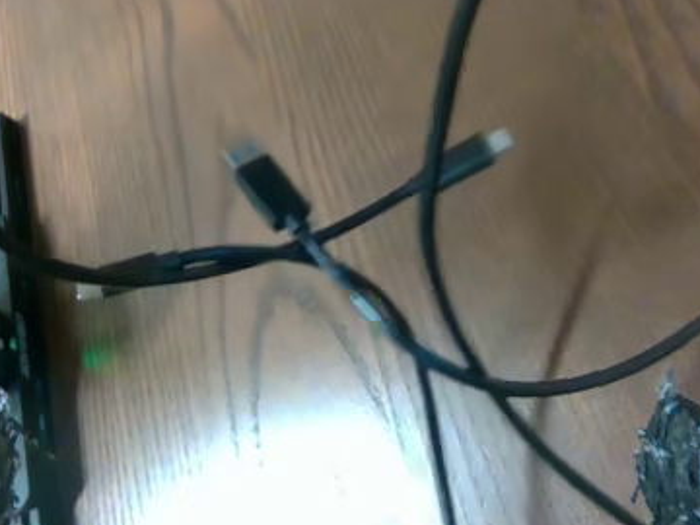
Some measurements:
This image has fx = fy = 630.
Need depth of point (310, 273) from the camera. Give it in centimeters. around 35.4 centimeters
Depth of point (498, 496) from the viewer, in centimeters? around 28.6 centimeters
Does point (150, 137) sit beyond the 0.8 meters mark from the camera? no
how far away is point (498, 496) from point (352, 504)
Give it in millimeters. around 69 millimeters
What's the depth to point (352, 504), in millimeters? around 309 millimeters
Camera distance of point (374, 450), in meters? around 0.312 meters
